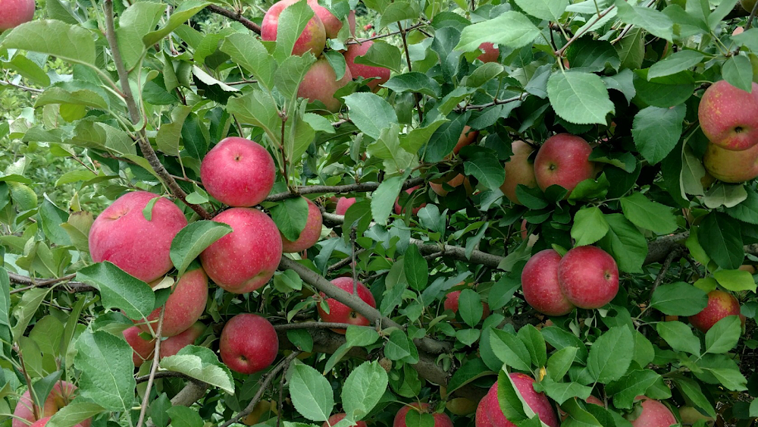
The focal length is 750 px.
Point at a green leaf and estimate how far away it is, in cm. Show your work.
Position in the image: (579, 97)
Opposite edges: (547, 81), (610, 112)
Size in the image = sqrt((610 - 547)**2 + (112 - 81)**2) = 70 px
Physical size ~ 5.7 cm
Distance = focal length * physical size / size in the image = 750 * 5.7 / 70 = 61.1 cm
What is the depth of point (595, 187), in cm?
71.3
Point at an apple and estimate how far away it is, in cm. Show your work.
Position in the image: (136, 235)
Opposite edges: (89, 247), (186, 221)
Size in the image = sqrt((186 - 89)**2 + (247 - 221)**2) = 100 px
Physical size ~ 8.9 cm
Distance = focal length * physical size / size in the image = 750 * 8.9 / 100 = 66.8 cm
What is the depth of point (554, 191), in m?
0.743
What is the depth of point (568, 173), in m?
0.745
